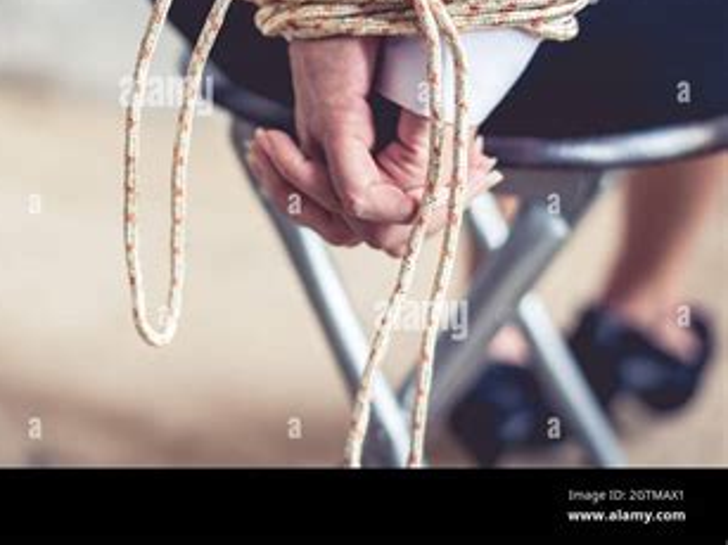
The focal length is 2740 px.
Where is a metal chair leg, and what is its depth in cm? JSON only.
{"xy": [337, 325], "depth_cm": 168.1}
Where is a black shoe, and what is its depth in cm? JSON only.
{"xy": [639, 361], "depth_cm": 218.6}
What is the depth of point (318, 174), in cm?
142.9
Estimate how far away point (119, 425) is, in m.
2.211
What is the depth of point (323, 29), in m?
1.396
